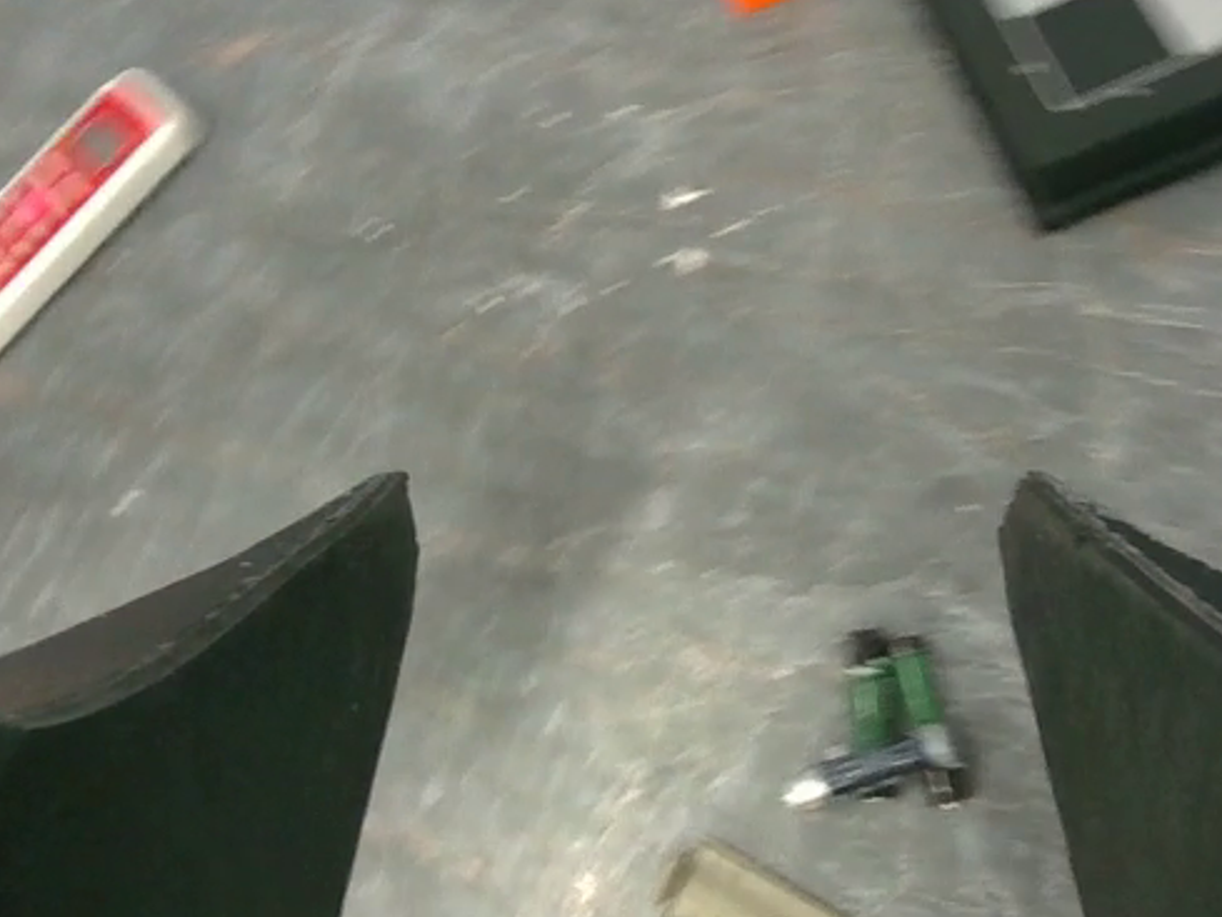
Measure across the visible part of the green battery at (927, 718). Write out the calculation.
Physical size ≈ 4.4 cm
Edges: (905, 635), (951, 806)
Apparent size = √((951 − 905)² + (806 − 635)²) = 177 px
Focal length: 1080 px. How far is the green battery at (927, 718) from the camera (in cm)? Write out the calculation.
Depth = focal length × physical size ÷ apparent size = 1080 × 4.4 ÷ 177 = 26.8 cm
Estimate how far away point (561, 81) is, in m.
0.402
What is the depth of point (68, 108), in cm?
47.9
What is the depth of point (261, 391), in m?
0.387
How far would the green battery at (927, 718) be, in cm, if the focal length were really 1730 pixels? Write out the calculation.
Depth = focal length × physical size ÷ apparent size = 1730 × 4.4 ÷ 177 = 43.0 cm
